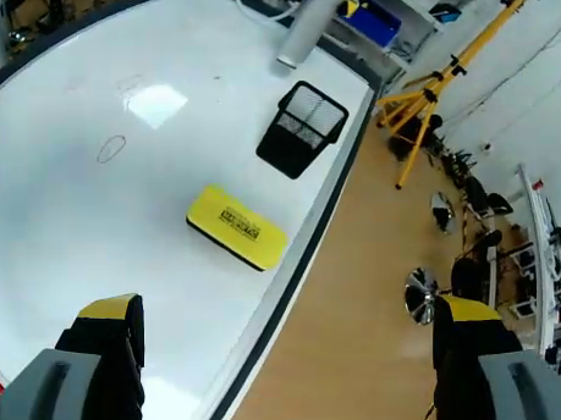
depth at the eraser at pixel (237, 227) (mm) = 269
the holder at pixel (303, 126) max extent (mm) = 119
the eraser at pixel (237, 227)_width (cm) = 5.0
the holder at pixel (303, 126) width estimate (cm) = 7.0
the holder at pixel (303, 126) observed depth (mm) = 285
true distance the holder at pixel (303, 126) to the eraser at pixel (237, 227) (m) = 0.134
